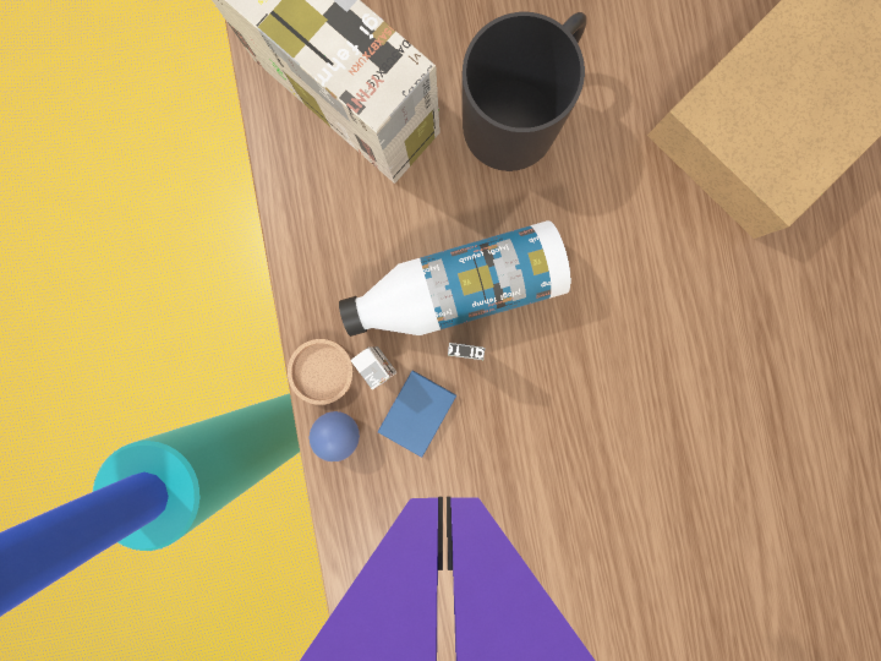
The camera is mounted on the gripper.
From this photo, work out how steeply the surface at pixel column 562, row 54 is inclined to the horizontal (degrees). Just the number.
89
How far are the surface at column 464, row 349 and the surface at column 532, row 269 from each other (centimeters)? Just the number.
7.8
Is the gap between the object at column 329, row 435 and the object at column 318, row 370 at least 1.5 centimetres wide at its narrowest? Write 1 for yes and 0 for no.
0
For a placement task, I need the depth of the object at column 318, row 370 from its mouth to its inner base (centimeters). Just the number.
0.8
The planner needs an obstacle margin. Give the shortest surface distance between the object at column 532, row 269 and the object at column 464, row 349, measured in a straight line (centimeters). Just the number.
1.2
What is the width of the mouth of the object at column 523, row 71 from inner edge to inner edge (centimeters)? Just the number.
7.9
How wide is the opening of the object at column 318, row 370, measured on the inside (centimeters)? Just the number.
4.8
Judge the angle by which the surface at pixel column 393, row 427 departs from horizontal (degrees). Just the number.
0
